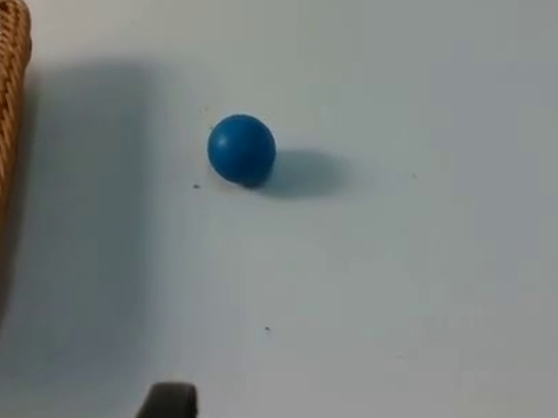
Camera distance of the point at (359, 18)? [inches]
It's roughly 25.7 in from the lens.
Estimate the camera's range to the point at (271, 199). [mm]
525 mm or so.
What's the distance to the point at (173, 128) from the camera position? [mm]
The depth is 574 mm.
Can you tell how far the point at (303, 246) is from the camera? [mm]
Approximately 498 mm.
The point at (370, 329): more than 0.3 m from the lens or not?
Yes.
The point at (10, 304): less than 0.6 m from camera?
Yes.
